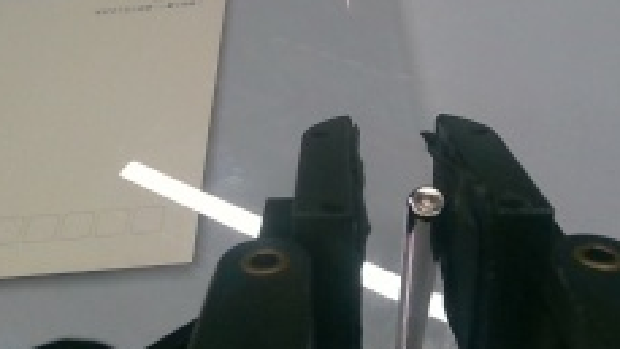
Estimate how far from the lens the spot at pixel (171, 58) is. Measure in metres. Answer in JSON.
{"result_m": 0.218}
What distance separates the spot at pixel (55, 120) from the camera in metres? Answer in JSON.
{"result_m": 0.204}
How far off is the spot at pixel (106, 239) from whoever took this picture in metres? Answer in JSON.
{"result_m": 0.174}
